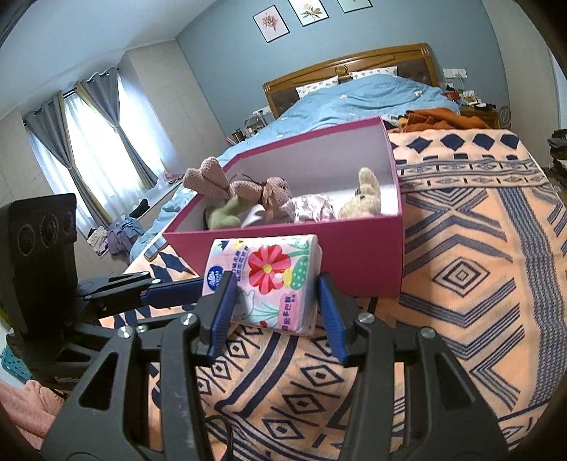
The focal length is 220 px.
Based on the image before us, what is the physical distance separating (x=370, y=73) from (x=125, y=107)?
2685 mm

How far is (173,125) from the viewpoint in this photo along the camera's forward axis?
7.333ft

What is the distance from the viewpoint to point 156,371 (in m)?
0.21

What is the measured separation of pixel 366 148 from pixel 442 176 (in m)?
0.14

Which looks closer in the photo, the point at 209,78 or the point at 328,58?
the point at 328,58

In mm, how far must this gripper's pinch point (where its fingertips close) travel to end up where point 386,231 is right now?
82

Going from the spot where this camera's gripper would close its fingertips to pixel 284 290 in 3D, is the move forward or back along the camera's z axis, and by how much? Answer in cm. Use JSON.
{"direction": "back", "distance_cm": 2.2}

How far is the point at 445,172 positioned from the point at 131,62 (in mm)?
2982

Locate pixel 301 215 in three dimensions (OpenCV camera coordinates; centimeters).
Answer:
(3.5, -0.9, 28.7)

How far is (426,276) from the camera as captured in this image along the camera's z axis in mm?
181

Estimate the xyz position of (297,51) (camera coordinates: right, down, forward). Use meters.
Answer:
(0.224, -1.713, 1.681)

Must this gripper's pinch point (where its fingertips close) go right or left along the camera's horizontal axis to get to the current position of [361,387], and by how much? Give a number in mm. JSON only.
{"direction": "right", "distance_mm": 24}

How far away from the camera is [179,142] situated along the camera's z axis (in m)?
2.33

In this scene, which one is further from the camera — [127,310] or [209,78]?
[209,78]

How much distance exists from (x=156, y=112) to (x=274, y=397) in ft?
8.96

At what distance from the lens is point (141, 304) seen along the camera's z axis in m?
0.14

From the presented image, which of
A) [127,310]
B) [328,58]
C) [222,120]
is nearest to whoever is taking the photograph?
[127,310]

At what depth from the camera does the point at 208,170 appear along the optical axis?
0.32 metres

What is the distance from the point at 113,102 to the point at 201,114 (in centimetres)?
122.7

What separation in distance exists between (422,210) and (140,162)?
8.877ft

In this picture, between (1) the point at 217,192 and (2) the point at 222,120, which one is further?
(2) the point at 222,120

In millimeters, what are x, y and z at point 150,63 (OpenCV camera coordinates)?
(-1528, -1953, 1815)

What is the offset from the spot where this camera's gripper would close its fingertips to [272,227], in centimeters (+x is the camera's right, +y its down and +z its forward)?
(-0.3, -3.2, 4.7)

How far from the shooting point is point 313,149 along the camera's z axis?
36.1 centimetres

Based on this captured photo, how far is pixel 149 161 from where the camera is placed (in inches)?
90.25

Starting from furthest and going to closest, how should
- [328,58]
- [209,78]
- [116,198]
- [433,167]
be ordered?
[209,78], [116,198], [328,58], [433,167]

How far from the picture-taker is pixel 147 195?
2310 mm
